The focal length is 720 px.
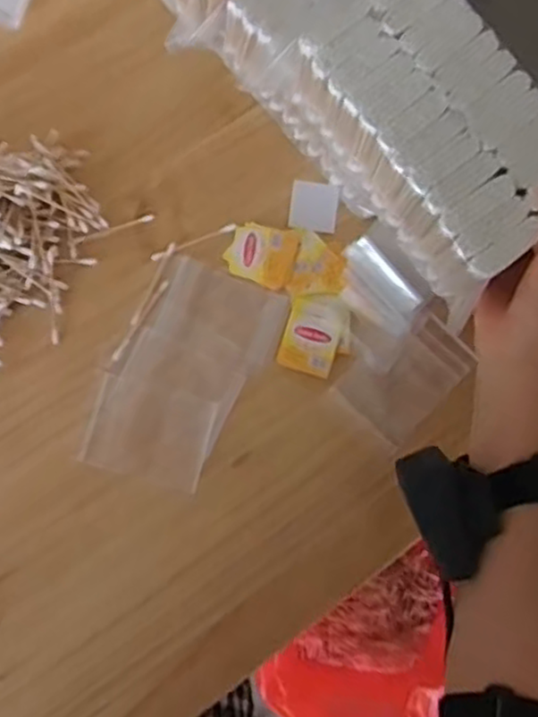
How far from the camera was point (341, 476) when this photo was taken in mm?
569

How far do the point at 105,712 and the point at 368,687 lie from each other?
48.2 centimetres

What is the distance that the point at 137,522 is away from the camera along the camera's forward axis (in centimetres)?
55.4

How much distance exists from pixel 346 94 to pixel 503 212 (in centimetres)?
12.7

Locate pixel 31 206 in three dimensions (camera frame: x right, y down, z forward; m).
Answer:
(-0.189, -0.122, 0.557)

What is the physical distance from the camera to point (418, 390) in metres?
0.588

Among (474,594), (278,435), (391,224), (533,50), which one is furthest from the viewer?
(533,50)

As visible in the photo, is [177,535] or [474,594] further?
[177,535]

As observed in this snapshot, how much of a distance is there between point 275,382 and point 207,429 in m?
0.063

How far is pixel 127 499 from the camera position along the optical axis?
0.555 meters

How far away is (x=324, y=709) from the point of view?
0.945 meters

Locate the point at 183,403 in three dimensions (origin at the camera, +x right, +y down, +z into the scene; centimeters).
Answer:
(-6.6, 3.1, 56.3)

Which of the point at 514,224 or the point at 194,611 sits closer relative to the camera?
the point at 514,224

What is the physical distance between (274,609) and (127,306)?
9.84 inches

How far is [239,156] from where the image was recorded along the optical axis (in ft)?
1.954

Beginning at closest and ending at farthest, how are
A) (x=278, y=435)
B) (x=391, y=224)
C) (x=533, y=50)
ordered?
1. (x=391, y=224)
2. (x=278, y=435)
3. (x=533, y=50)

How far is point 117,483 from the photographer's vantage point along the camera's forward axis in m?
0.555

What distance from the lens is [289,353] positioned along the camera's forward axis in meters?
0.568

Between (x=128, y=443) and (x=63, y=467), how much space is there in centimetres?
5.0

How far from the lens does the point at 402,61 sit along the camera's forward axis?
44.8cm

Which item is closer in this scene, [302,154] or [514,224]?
[514,224]

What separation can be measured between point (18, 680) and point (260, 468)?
0.220 metres

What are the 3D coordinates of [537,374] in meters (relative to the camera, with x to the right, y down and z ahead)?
(0.163, 0.007, 0.442)
